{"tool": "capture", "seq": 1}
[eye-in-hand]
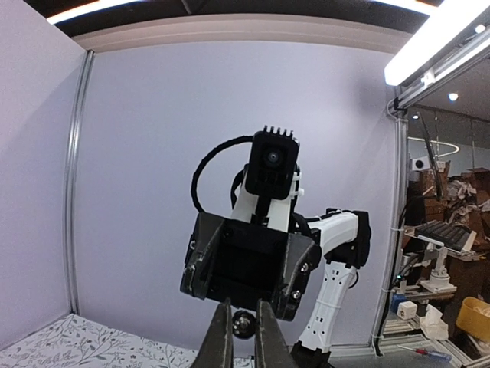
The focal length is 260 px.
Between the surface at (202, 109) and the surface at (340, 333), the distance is 0.782 m.
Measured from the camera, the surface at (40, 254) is 0.621 m away.
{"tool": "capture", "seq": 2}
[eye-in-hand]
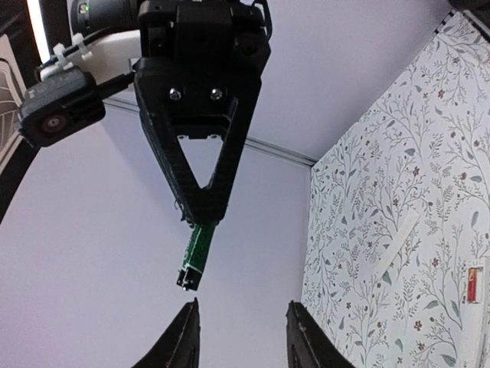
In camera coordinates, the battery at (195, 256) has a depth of 0.112 m.
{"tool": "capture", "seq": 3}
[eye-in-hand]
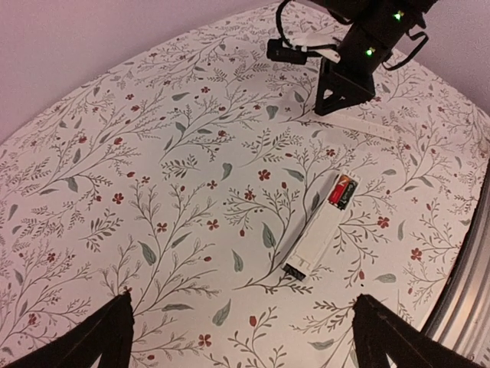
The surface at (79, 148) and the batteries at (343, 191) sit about 0.401 m from each other.
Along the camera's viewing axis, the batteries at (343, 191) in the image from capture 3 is 0.300 m out.
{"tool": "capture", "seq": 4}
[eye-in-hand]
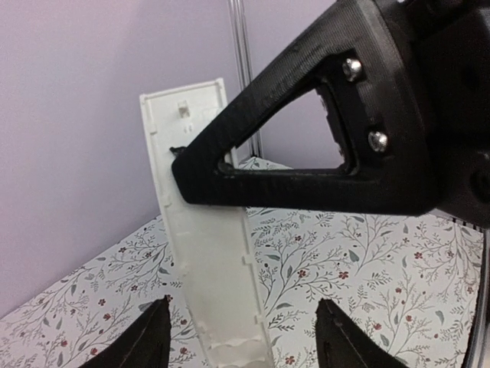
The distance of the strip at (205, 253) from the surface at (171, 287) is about 0.409 m.
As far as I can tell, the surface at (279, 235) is 0.529 m from the camera.
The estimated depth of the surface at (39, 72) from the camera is 0.361 m.
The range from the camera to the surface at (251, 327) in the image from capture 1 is 0.083 m.
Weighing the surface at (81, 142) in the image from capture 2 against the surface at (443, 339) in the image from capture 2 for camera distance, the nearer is the surface at (443, 339) in the image from capture 2.
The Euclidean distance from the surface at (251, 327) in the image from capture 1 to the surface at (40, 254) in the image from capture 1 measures 0.845 m.
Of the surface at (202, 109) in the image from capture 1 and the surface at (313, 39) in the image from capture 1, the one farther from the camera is the surface at (313, 39) in the image from capture 1.
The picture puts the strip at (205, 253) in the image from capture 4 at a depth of 0.093 m.
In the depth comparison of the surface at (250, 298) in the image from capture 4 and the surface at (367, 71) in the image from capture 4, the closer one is the surface at (367, 71) in the image from capture 4.
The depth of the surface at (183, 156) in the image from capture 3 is 0.356 m.
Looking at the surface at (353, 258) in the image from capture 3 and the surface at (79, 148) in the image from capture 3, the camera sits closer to the surface at (353, 258) in the image from capture 3.
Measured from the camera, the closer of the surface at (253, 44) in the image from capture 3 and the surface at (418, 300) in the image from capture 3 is the surface at (418, 300) in the image from capture 3.
